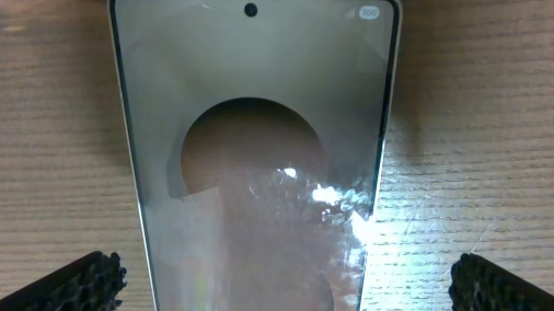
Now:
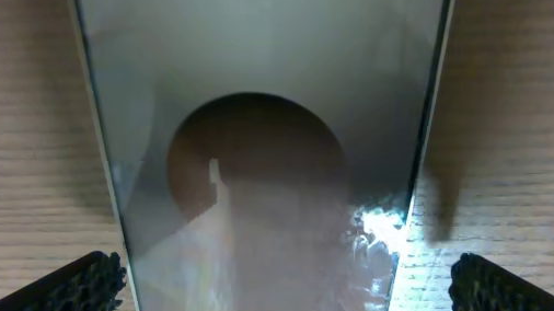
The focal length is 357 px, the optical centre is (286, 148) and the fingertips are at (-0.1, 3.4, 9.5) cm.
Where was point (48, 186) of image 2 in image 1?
[80, 178]
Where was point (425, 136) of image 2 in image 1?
[384, 134]
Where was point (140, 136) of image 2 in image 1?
[159, 134]
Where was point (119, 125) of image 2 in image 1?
[145, 124]
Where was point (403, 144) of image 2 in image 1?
[368, 137]
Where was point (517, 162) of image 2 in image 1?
[463, 153]
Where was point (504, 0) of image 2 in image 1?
[441, 27]
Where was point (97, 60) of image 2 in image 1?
[128, 73]
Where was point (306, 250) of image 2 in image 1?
[294, 227]
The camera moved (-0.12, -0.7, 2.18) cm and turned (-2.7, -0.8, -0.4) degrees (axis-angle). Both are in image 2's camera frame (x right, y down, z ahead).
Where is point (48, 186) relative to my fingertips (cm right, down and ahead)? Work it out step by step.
Same point in image 1: (80, 178)
Lens distortion: small
With the camera's turn undone = (80, 178) rotated by (2.7, 0.8, 0.4) degrees = (87, 160)
Parallax in x = 87 - 48 = 39 px
Pixels from centre = 87 - 286 = -199 px
Depth = (focal length × move right - pixels from centre × move ahead) / parallax = (357 × (-0.12) - (-199) × 2.18) / 39 = (-42.84 - (-433.82)) / 39 = 390.98 / 39 = 10.0 cm
Right of the camera = (x - centre x) × depth / focal length = (48 - 286) × 10.0 / 357 = -6.7 cm
Down from the camera = (y - centre y) × depth / focal length = (186 - 148) × 10.0 / 357 = 1.1 cm
From the fingertips = (right, down, depth) - fingertips = (-6.7, 1.1, 10.0) - (-0.1, 3.4, 9.5) = (-6.6, -2.3, 0.5) cm
Between the fingers? no
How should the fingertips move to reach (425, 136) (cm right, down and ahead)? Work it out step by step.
Same point in image 1: (384, 134)
Lens distortion: small
With the camera's turn undone = (384, 134) rotated by (2.7, 0.8, 0.4) degrees = (390, 118)
Parallax in x = 390 - 425 = -35 px
Pixels from centre = 390 - 286 = 104 px
Depth = (focal length × move right - pixels from centre × move ahead) / parallax = (357 × (-0.12) - 104 × 2.18) / (-35) = (-42.84 - 226.72) / (-35) = -269.56 / (-35) = 7.7 cm
Right of the camera = (x - centre x) × depth / focal length = (425 - 286) × 7.7 / 357 = 3.0 cm
Down from the camera = (y - centre y) × depth / focal length = (136 - 148) × 7.7 / 357 = -0.3 cm
From the fingertips = (right, down, depth) - fingertips = (3.0, -0.3, 7.7) - (-0.1, 3.4, 9.5) = (3.1, -3.7, -1.8) cm
Between the fingers? no
